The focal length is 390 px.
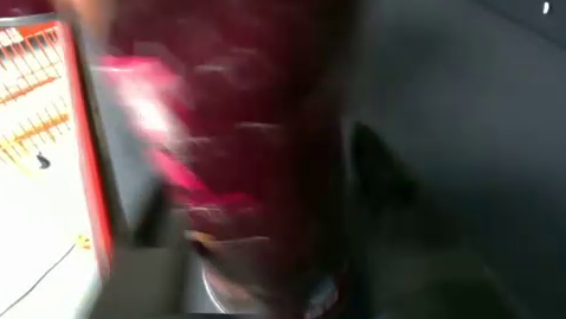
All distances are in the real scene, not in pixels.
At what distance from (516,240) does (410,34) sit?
0.588 ft

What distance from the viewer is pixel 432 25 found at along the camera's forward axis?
0.31 m

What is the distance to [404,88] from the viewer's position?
26.8 cm

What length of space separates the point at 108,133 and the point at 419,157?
7.90 inches

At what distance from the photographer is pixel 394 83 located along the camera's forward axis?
27.1 centimetres

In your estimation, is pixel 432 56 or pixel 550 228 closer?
pixel 550 228

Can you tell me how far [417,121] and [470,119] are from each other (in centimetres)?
3.2

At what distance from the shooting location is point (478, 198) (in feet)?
0.68

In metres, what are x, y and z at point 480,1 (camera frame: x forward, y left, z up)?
(0.290, -0.145, 0.117)

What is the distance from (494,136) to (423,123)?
4.0cm

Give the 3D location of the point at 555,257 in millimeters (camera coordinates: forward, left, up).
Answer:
(187, -125, -45)

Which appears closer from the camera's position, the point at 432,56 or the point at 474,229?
the point at 474,229

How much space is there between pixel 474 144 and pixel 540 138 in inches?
1.46

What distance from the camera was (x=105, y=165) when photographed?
0.23m

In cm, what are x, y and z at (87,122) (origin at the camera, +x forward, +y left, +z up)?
(25.0, 13.4, 2.5)

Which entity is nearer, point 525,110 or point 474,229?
point 474,229

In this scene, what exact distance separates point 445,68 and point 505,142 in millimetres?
73

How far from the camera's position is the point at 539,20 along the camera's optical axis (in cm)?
25.9

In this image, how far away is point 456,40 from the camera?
0.30 meters

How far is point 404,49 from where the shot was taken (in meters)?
0.30

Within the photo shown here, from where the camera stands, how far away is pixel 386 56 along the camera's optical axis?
0.963 feet
